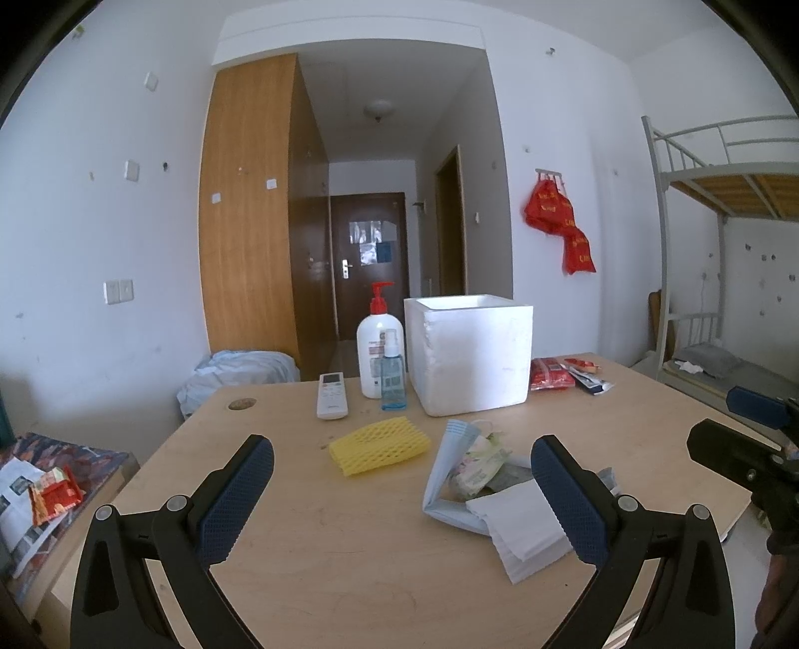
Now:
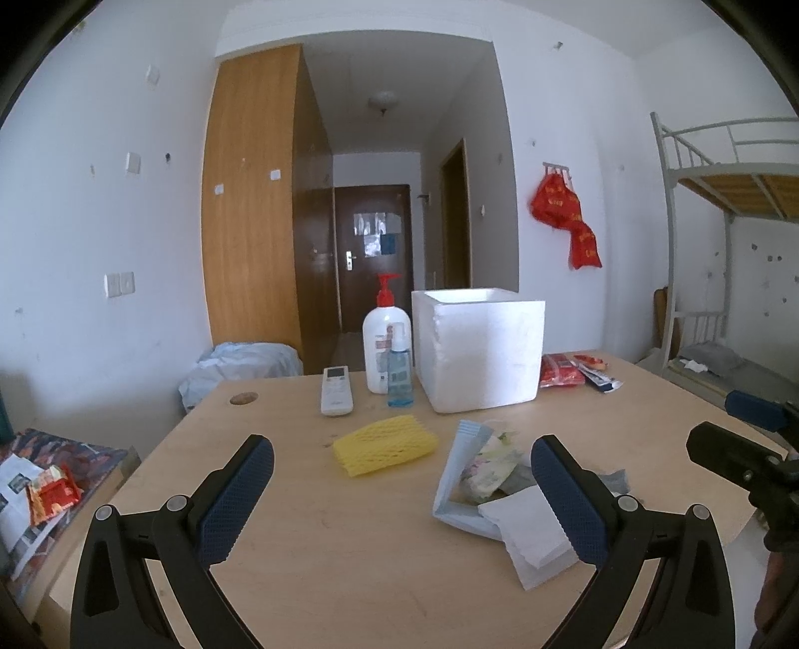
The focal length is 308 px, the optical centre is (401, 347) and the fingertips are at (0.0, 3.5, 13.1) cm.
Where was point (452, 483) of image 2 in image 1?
[441, 481]
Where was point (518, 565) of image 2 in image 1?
[505, 559]
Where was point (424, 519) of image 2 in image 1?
[417, 517]
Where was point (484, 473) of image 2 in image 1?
[472, 470]
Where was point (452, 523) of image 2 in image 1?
[442, 519]
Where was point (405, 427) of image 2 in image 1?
[399, 429]
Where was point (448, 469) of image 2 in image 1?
[437, 467]
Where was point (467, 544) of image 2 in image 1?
[456, 539]
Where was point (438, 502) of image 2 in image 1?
[428, 499]
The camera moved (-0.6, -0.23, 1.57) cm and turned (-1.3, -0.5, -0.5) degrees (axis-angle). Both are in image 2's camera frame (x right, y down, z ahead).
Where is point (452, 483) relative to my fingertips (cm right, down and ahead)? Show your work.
In image 1: (441, 481)
Lens distortion: small
With the camera's turn undone = (441, 481) rotated by (1.3, 0.5, 0.5) degrees = (442, 473)
Shift in x = 442 - 452 = -10 px
Pixels from centre = 442 - 401 = 41 px
Depth = (focal length * move right - pixels from centre * move ahead) / shift = (308 * (-0.6) - 41 * 1.57) / (-10) = (-184.8 - 64.37) / (-10) = -249.17 / (-10) = 24.9 cm
Right of the camera: about 4.5 cm
Down from the camera: about 12.0 cm
Offset = (right, down, depth) - fingertips = (4.5, 12.0, 24.9) - (0.0, 3.5, 13.1) = (4.5, 8.5, 11.8) cm
If I closed now, would that point be between the fingertips? no
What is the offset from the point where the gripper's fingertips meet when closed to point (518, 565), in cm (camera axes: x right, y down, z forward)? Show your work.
In image 1: (505, 559)
Lens distortion: too large to triangulate
Estimated depth: about 17.0 cm
Right of the camera: about 8.5 cm
Down from the camera: about 15.9 cm
Offset = (right, down, depth) - fingertips = (8.5, 15.9, 17.0) - (0.0, 3.5, 13.1) = (8.5, 12.4, 3.9) cm
If I closed now, would that point be between the fingertips? no
